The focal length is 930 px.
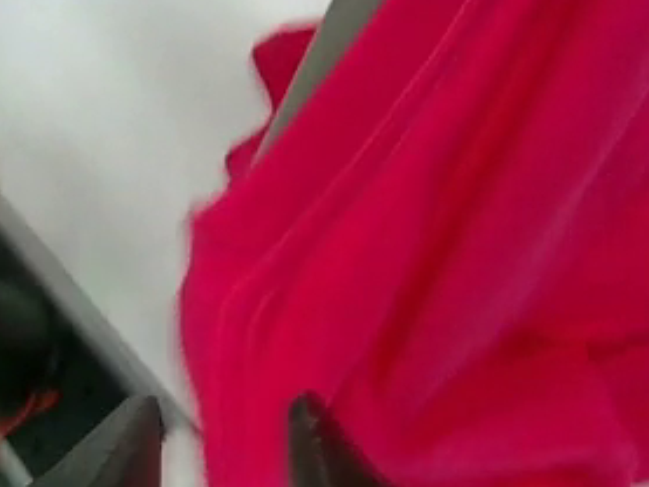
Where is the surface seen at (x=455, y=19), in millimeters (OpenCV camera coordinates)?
(28, -48, 204)

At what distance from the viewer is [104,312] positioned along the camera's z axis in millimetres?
499

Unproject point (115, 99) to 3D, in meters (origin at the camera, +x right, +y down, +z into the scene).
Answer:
(-0.125, -0.086, 0.552)

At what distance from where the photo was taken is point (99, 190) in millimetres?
532

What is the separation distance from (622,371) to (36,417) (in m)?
0.297

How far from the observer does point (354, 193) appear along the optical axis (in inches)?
8.15

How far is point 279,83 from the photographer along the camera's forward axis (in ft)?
1.660

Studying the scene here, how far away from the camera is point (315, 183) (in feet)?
0.681

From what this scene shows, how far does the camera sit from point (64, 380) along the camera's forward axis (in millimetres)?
486

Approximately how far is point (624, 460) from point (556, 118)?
177 millimetres

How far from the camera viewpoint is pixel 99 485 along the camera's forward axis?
10.1 centimetres

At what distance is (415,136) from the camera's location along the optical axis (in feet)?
0.678

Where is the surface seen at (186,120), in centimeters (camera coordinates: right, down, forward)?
(-7.9, -6.9, 52.7)

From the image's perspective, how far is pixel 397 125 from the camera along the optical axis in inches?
8.12

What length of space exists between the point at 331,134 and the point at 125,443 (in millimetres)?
106
